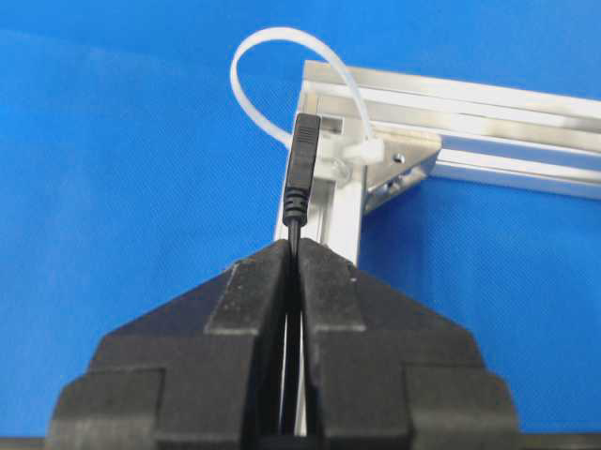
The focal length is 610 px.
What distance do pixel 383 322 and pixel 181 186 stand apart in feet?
0.52

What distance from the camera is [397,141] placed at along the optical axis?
22.6 centimetres

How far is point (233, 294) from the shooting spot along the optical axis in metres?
0.11

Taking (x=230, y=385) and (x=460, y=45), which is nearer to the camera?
(x=230, y=385)

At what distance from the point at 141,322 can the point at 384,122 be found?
0.15 metres

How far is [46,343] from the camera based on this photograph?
0.21m

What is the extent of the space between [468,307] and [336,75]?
10.0 cm

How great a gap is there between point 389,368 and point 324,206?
0.424 ft

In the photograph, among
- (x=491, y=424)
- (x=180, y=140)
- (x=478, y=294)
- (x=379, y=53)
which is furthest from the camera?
(x=379, y=53)

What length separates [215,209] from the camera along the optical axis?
23.6cm

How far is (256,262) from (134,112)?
0.16m

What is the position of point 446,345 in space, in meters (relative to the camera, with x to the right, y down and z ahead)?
(0.021, 0.016, 0.086)

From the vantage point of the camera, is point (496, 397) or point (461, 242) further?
point (461, 242)

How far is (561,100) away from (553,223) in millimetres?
47

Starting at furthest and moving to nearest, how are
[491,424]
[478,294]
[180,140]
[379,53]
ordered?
[379,53], [180,140], [478,294], [491,424]

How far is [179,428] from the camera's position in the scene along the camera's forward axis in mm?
77

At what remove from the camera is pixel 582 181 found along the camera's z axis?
9.29 inches

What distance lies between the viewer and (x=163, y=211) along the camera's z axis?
23.5 centimetres

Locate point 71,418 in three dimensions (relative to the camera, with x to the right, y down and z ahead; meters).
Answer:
(-0.027, 0.023, 0.075)

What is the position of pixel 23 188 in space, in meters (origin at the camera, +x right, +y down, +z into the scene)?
(-0.106, -0.017, 0.238)

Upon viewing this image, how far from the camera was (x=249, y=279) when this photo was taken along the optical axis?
0.383 feet

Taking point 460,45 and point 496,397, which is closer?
point 496,397

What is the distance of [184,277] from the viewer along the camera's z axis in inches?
8.69
